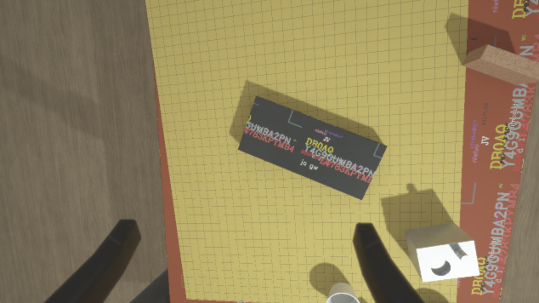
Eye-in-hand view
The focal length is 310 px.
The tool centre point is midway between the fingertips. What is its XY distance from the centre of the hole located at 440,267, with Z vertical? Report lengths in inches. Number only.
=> 8.5
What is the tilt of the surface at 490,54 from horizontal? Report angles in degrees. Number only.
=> 0
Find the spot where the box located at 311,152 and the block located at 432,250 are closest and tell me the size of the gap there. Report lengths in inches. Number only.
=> 3.1
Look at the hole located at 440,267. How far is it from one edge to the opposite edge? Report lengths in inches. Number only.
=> 0.9
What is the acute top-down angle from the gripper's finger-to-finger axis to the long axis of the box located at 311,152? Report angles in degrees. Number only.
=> 20
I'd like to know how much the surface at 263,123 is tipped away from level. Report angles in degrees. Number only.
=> 0
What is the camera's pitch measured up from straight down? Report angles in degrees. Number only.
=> 13
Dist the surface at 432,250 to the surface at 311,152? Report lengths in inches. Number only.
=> 7.5
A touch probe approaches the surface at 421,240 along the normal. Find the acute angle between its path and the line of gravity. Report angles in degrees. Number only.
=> 90
